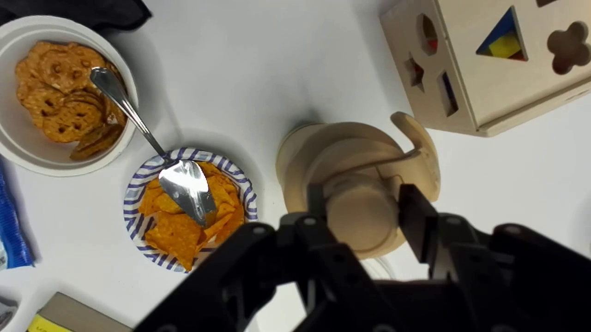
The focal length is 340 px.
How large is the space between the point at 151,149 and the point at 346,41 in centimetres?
26.7

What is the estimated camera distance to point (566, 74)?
298mm

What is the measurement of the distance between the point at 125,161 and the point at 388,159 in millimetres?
342

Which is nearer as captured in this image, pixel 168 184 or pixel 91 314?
pixel 168 184

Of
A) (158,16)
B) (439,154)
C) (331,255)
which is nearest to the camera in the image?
(331,255)

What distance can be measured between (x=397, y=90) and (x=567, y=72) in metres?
0.17

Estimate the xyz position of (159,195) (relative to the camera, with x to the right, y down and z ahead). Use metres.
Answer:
(-0.163, 0.033, 0.397)

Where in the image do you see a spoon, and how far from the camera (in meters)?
(134, 115), 0.338 meters

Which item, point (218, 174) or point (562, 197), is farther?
point (562, 197)

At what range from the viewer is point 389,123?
1.395 feet

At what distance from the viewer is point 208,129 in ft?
1.34

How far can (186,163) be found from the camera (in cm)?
38.8

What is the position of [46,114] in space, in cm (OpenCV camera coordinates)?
(-27.1, -5.8, 36.6)

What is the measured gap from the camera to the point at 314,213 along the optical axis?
0.440ft

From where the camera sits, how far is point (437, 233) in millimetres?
120

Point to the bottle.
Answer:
[342,147]

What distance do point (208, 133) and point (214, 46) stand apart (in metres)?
0.10

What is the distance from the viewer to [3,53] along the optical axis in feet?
1.09

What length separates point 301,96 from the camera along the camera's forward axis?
410mm
